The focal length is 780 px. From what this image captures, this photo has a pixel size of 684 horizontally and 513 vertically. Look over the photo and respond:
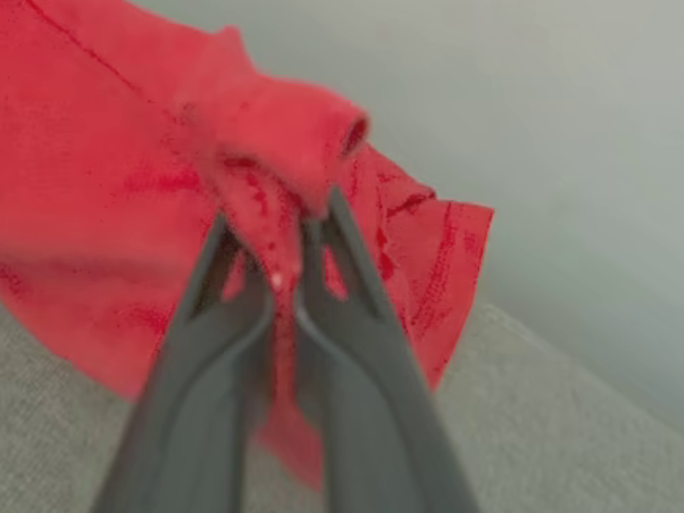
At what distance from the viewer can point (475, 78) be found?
0.406m

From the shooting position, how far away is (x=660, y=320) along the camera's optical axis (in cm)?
46.2

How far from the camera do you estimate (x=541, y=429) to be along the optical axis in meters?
0.276

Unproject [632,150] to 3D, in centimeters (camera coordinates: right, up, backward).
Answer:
(14.2, 5.3, -39.3)

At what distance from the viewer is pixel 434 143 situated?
17.73 inches

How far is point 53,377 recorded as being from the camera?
21.9 centimetres

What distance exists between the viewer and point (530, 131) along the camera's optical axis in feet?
1.356

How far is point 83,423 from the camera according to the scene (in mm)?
216

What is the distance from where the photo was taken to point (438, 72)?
1.358ft

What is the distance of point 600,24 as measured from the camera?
1.162 feet

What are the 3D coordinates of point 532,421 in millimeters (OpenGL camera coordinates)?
(63, -54, -277)

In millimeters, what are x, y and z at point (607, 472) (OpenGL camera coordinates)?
(87, -71, -277)
